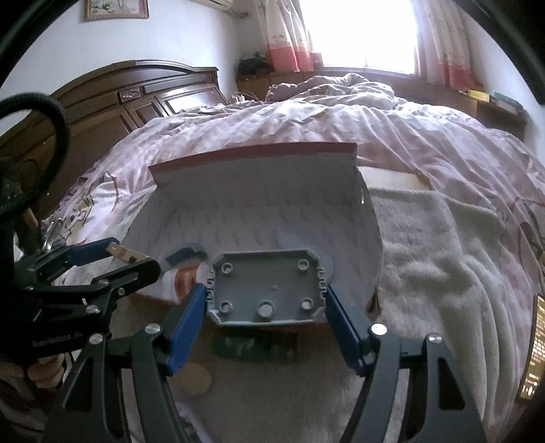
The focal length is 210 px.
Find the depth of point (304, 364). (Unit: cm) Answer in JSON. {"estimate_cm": 14.4}
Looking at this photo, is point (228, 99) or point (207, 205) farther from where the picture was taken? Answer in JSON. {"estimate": "point (228, 99)"}
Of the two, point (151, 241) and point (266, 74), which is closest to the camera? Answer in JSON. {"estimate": "point (151, 241)"}
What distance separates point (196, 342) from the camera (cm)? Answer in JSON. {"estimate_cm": 17.4}
